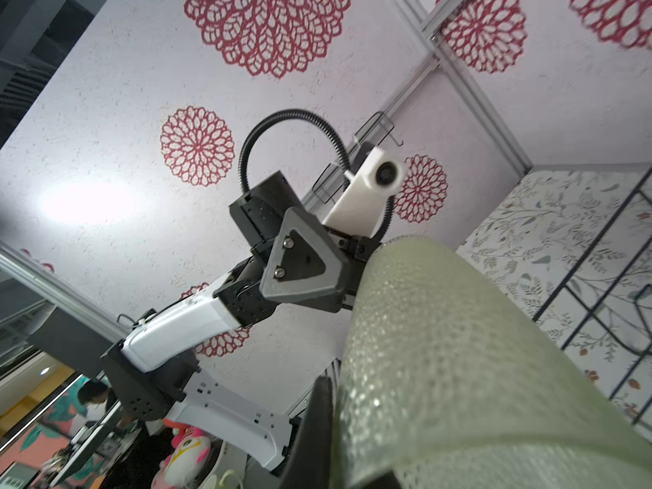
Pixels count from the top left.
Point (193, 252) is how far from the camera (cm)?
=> Roughly 72.5 cm.
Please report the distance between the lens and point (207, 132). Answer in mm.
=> Depth: 663 mm.
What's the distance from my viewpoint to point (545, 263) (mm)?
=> Looks like 476 mm.
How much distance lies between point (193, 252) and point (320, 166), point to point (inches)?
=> About 15.3 in, straight-line.
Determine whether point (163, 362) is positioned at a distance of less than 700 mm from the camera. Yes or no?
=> Yes.
